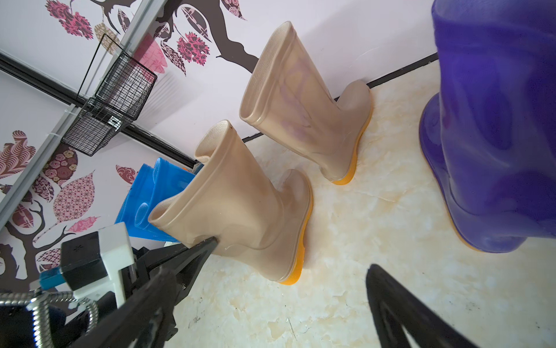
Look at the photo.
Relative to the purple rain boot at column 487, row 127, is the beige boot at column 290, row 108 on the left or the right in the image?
left
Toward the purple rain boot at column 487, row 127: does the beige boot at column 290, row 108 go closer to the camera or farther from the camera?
closer
